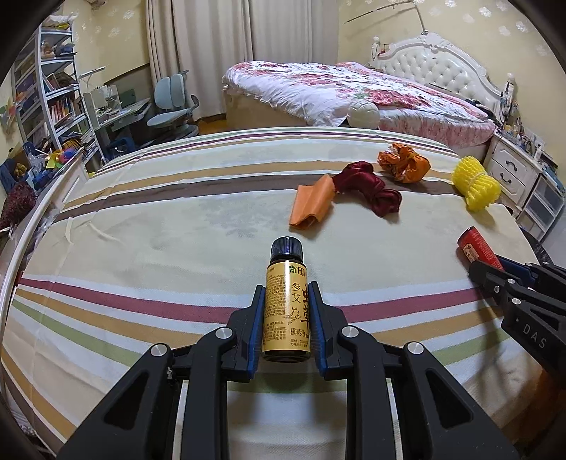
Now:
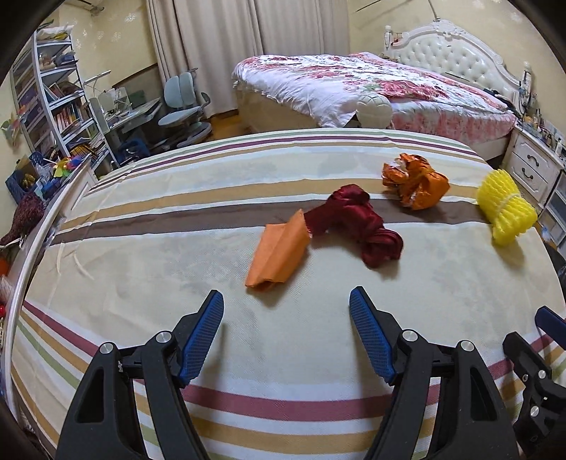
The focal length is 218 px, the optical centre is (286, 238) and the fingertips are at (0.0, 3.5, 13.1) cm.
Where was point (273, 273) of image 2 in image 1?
[315, 211]
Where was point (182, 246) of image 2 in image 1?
[221, 204]
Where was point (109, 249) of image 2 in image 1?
[138, 213]
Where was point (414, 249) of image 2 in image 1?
[408, 207]
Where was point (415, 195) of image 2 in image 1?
[405, 172]
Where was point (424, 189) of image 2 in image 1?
[411, 168]
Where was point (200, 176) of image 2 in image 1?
[223, 156]
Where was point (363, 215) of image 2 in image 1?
[372, 179]
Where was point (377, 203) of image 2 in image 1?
[378, 177]
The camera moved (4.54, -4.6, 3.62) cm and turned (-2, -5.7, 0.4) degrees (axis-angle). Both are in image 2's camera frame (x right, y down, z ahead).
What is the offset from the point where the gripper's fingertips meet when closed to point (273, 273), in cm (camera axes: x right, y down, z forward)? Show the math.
Match in image 1: (315, 211)
Lens distortion: small
With the camera's turn undone = (315, 211) rotated by (2, 5.7, -0.4) degrees = (337, 202)
Shift in y = 202 - 273 = -71 px
Pixels from centre = 202 - 238 = -36 px
Depth = (focal length · move down - pixels from centre · move ahead) / shift = (218 · (-4.6) - (-36) · 3.62) / (-71) = (-1002.8 - (-130.32)) / (-71) = -872.48 / (-71) = 12.3 cm
Right of the camera = (x - centre x) · depth / focal length = (273 - 286) · 12.3 / 218 = -0.7 cm
Down from the camera = (y - centre y) · depth / focal length = (273 - 238) · 12.3 / 218 = 2.0 cm
Offset = (right, down, depth) - fingertips = (-0.7, 2.0, 12.3) - (0.0, 3.5, 13.1) = (-0.7, -1.5, -0.8) cm
Between the fingers? maybe
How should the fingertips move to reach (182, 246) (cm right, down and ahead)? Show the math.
Match in image 1: (221, 204)
Lens distortion: too large to triangulate
Depth ≈ 16.9 cm
Right of the camera ≈ -8.7 cm
Down from the camera ≈ 0.7 cm
Offset = (right, down, depth) - fingertips = (-8.7, 0.7, 16.9) - (0.0, 3.5, 13.1) = (-8.7, -2.8, 3.8) cm
Between the fingers? no
